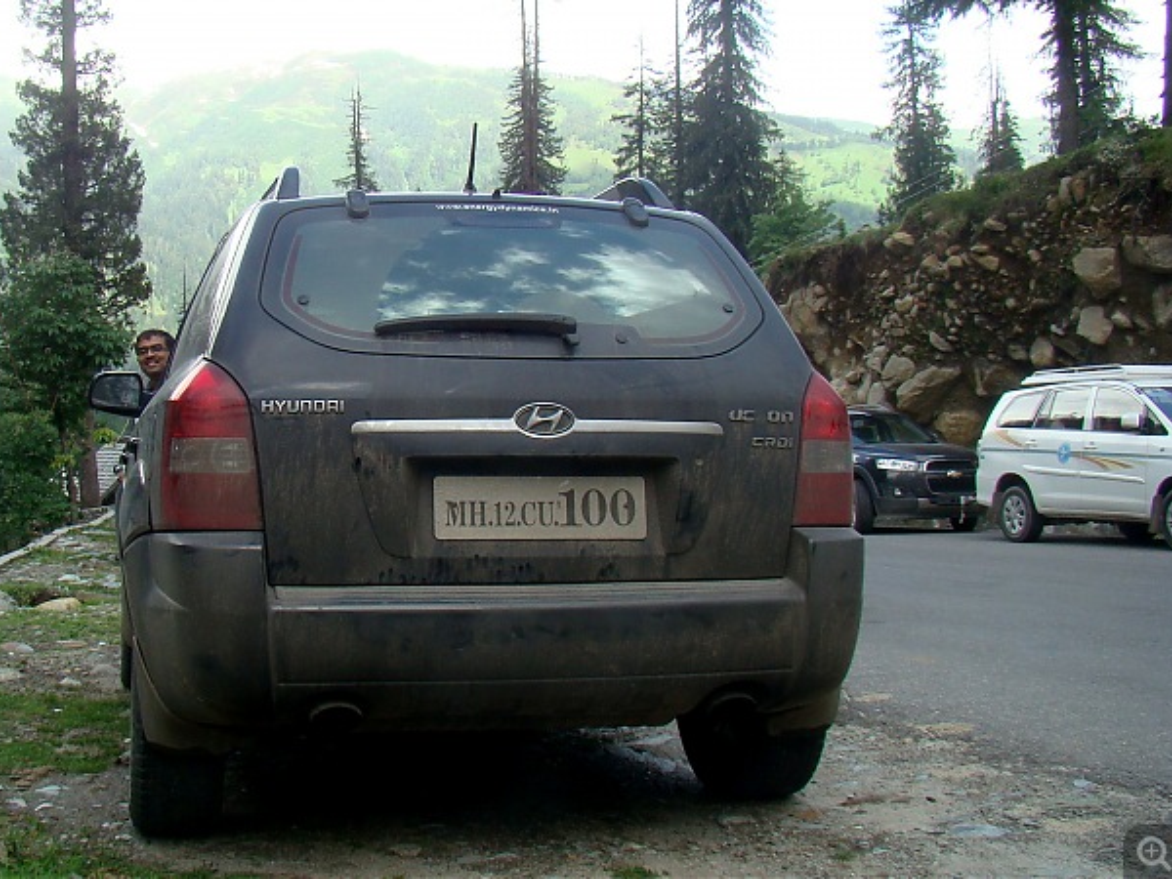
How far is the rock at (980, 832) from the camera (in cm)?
389.3
